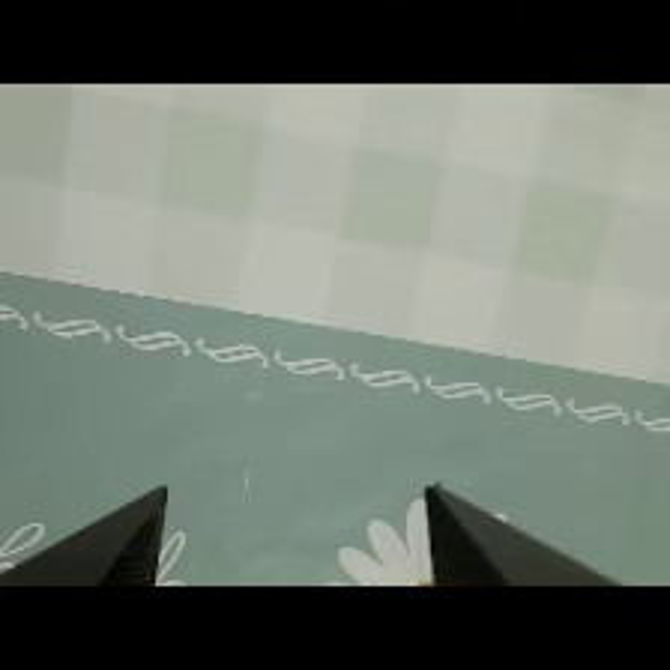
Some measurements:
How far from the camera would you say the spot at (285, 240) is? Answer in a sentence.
It's about 11.9 in away.
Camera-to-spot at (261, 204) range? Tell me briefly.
About 11.8 in.
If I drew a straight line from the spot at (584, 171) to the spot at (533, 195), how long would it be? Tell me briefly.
Around 1.0 in, point to point.
